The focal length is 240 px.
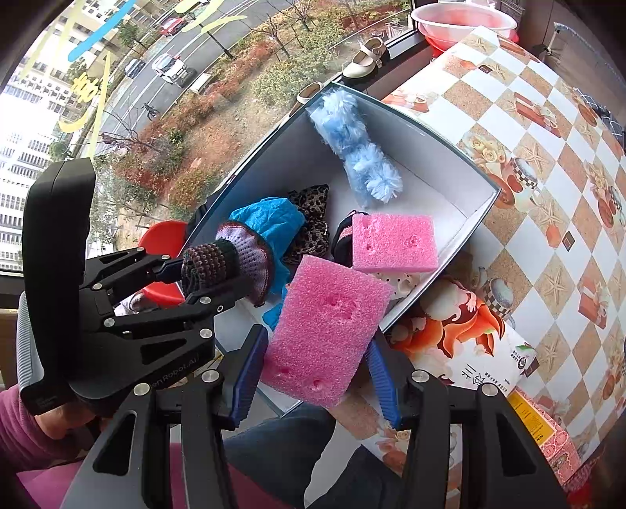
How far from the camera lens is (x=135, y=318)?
102 mm

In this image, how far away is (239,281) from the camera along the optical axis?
0.17m

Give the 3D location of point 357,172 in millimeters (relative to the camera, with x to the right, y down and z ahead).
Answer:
(43, -98, 234)

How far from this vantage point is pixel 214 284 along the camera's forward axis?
15.2cm

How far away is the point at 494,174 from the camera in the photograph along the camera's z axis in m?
0.23

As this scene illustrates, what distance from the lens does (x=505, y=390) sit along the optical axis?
0.16 meters

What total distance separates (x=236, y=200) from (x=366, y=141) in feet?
0.51

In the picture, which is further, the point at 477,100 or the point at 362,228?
the point at 477,100

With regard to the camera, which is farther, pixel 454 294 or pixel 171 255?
pixel 171 255

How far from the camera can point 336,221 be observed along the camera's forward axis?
0.966 ft

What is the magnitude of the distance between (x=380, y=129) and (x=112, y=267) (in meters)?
0.29

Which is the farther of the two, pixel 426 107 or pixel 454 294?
pixel 426 107

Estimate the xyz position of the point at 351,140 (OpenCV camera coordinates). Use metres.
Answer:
(0.036, -0.128, 0.218)

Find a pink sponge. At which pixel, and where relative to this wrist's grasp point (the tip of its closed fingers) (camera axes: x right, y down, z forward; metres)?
[329, 329], offset (0.005, -0.009, -0.023)

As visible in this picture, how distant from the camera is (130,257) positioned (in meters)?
0.15

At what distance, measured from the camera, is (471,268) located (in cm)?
24.3

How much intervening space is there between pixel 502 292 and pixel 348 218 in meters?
0.21

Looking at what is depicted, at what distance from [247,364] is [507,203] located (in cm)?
32.9
